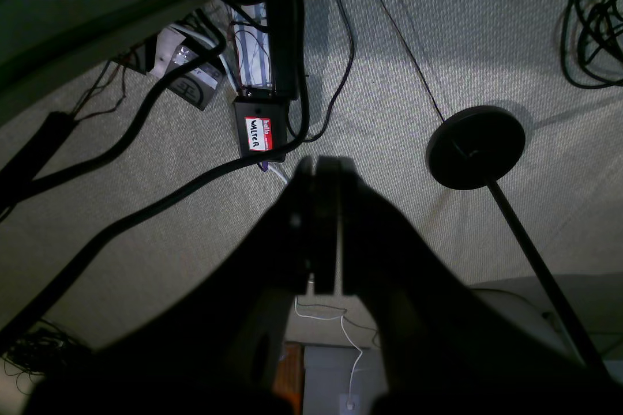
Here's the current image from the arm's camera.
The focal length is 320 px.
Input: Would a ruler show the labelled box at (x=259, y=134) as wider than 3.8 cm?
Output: Yes
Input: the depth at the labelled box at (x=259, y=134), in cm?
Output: Somewhere near 56.6 cm.
